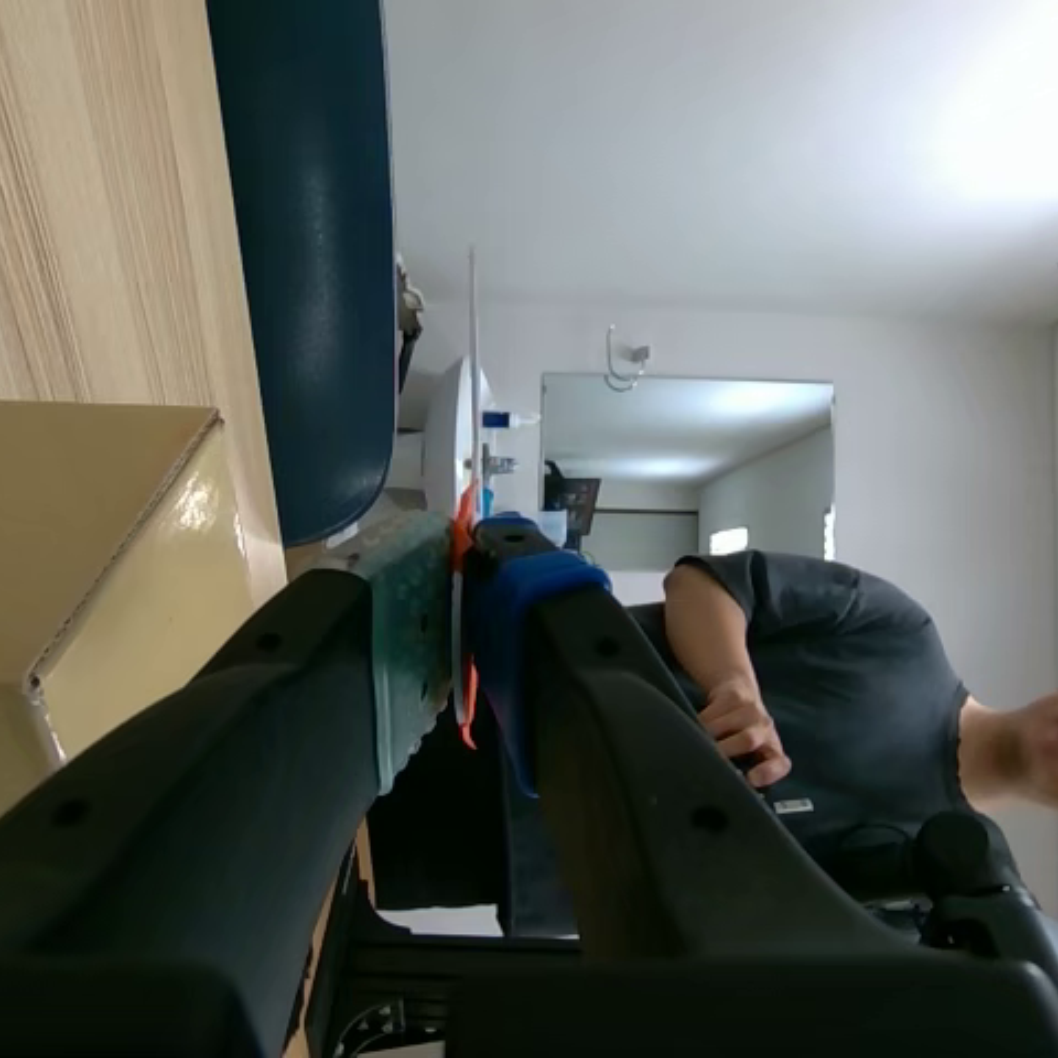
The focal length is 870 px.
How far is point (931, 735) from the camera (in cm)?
105.4
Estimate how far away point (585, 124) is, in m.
1.721
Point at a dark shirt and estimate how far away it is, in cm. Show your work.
Position in the image: (865, 693)
Edge pixels: (799, 556), (894, 829)
Span in pixels = sqrt((894 - 799)^2 + (829 - 556)^2) = 289 px
Physical span: about 35.5 cm
Depth = focal length * physical span / span in pixels = 870 * 35.5 / 289 = 106.9 cm
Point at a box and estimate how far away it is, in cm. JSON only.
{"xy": [40, 571], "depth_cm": 15.2}
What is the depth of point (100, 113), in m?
0.341
